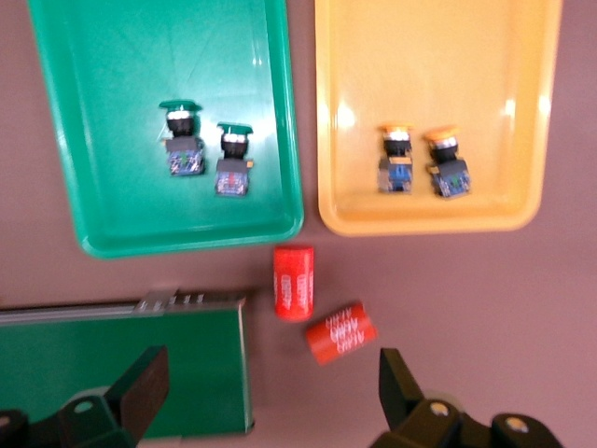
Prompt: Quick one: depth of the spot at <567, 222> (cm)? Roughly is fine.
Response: 46cm.

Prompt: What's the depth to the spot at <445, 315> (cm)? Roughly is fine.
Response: 47cm.

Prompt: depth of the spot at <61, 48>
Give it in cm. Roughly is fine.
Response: 37cm.

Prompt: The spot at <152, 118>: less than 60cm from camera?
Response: Yes.

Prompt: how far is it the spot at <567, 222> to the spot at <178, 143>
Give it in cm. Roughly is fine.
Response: 49cm.

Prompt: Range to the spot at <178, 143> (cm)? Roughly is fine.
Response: 39cm.

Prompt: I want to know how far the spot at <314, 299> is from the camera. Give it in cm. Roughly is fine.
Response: 46cm.

